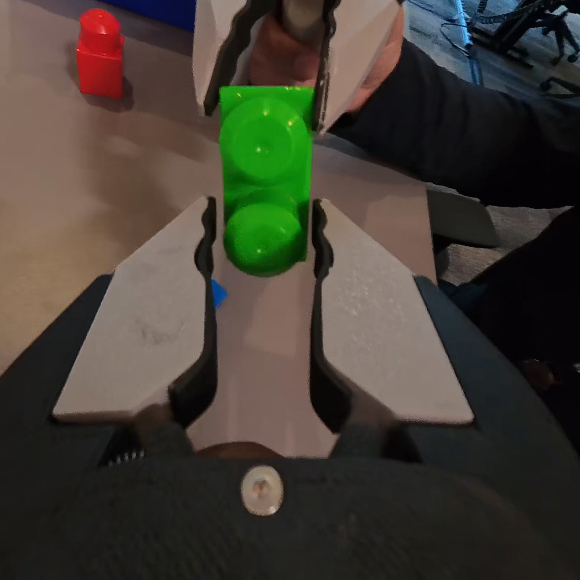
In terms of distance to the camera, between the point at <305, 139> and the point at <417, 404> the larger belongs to the point at <305, 139>.
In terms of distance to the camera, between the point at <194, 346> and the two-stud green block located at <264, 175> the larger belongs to the two-stud green block located at <264, 175>.
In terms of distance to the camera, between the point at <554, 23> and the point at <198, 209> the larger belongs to the point at <554, 23>.
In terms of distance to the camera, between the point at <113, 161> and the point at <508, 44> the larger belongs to the point at <508, 44>.
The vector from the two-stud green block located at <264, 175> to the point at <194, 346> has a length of 5.6 centimeters.
